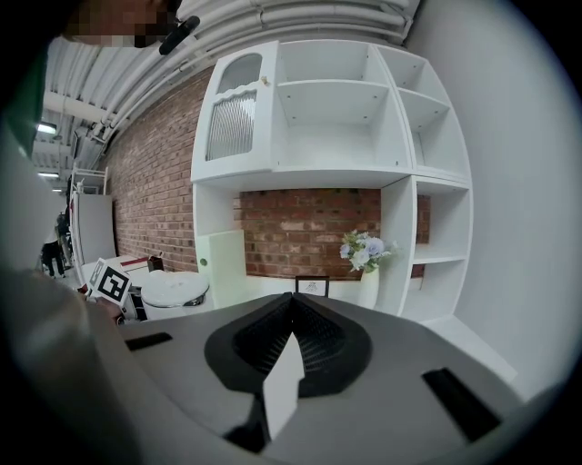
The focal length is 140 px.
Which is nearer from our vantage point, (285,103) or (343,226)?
(285,103)

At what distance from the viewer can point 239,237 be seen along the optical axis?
0.615 metres

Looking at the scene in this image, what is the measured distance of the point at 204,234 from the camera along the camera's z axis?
0.466m

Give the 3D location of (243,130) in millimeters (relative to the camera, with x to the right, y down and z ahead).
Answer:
(-151, -299, 367)

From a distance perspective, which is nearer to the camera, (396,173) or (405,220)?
(396,173)

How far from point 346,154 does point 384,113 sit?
0.238m

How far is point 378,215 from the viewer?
24.55 inches

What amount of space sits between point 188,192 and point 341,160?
961mm

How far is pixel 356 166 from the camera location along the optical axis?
13.11 inches

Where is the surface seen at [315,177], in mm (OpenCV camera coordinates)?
(77, -157, 432)

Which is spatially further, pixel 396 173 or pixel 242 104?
pixel 242 104

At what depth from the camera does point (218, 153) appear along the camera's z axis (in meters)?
0.388

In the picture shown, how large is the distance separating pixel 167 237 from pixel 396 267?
1.427 m

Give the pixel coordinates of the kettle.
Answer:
(177,289)

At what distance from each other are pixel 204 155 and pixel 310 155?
0.440 meters

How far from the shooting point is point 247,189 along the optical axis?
0.615 m

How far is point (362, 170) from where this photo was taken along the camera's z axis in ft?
1.097

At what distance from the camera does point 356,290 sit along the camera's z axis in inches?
22.97
